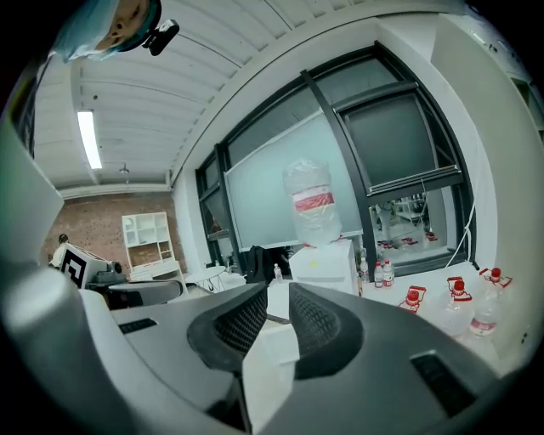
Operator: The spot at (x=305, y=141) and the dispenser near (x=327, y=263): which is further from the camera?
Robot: spot at (x=305, y=141)
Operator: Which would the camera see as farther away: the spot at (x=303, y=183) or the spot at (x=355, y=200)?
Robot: spot at (x=355, y=200)
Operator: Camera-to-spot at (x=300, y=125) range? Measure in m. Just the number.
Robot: 1.21
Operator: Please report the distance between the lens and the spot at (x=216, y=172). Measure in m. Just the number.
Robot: 2.31
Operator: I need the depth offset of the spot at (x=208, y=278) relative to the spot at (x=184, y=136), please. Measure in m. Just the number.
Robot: -0.68
